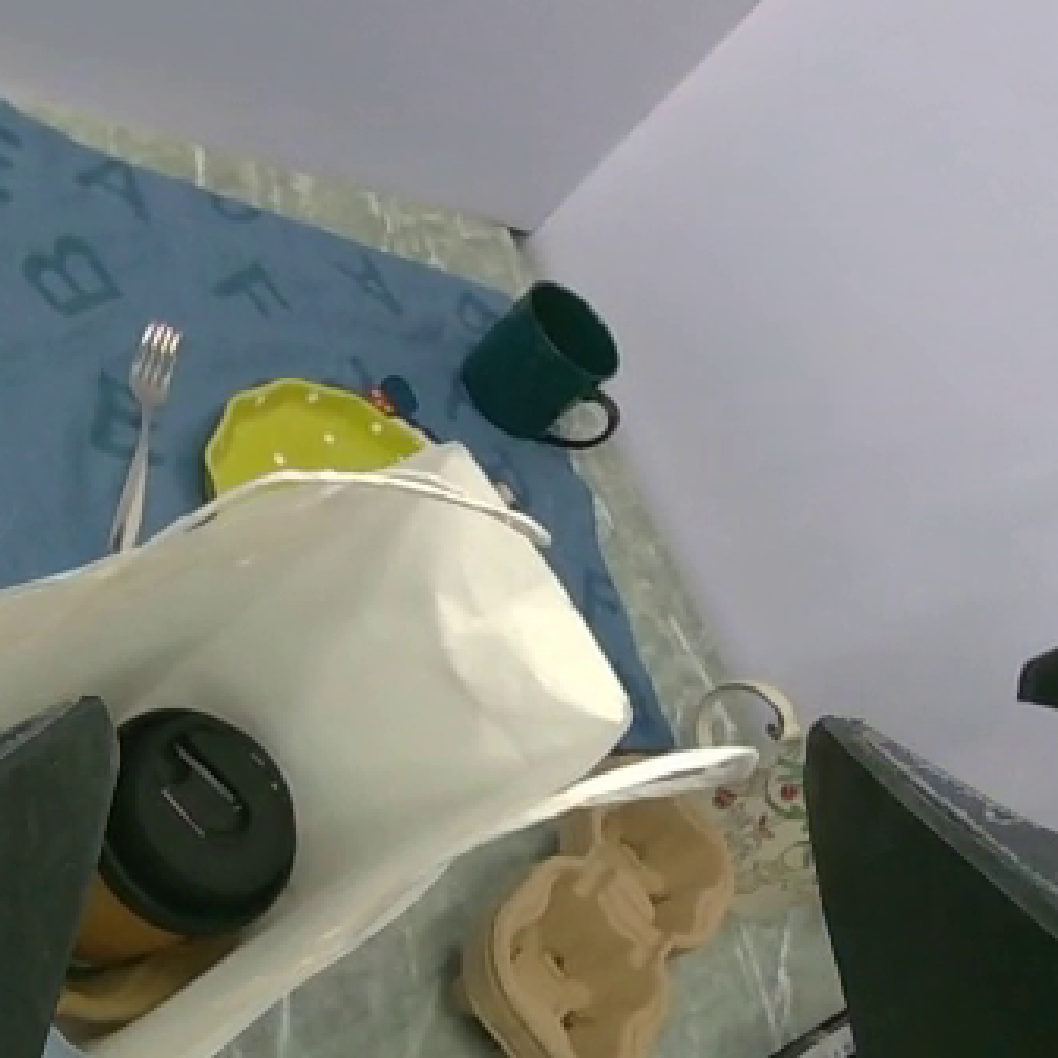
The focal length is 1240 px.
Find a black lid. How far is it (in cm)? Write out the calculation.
Position in the image: (203, 823)
Opposite edges: (186, 934), (218, 719)
Size in the image = sqrt((218 - 186)^2 + (934 - 719)^2) = 217 px
Real size: about 8.0 cm
Depth = focal length * real size / size in the image = 1240 * 8.0 / 217 = 45.7 cm
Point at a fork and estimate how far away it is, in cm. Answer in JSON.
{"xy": [152, 366], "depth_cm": 71.6}
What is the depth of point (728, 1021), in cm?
76.9
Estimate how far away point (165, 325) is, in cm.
74.0
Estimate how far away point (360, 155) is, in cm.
95.8
